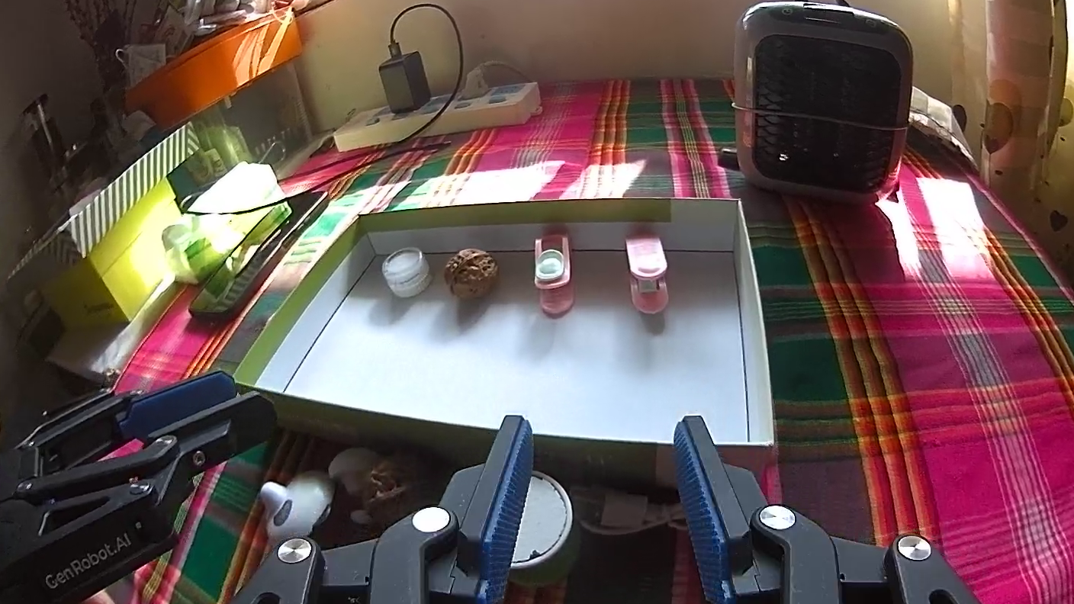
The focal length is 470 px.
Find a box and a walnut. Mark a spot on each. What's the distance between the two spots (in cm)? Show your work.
Box: at (354, 362), depth ≈ 22.8 cm
Walnut: at (472, 272), depth ≈ 23.9 cm
Offset across the image ≈ 8.1 cm
Depth offset = 23.9 - 22.8 = 1.1 cm
Distance = √(offset across the image² + depth offset²) = √(8.1² + 1.1²) = 8.2 cm
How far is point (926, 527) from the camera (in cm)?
13.3
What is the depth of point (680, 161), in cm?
34.7
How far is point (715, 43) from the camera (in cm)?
48.7
